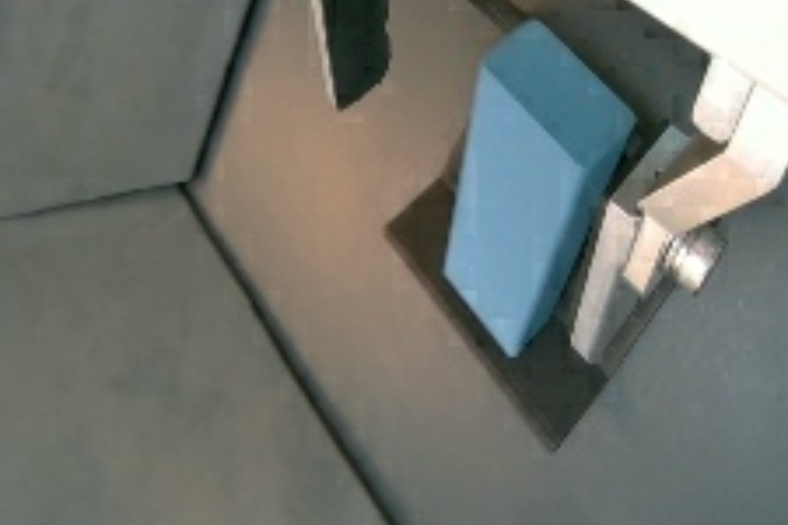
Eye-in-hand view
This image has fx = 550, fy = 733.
Q1. gripper aperture needed for the block at pixel x=548, y=138 in millimetres? Just the number.
A1. 53

Q2. I want to know how far the block at pixel x=548, y=138 is from the camera. [millimetres] Just the number.
A2. 182

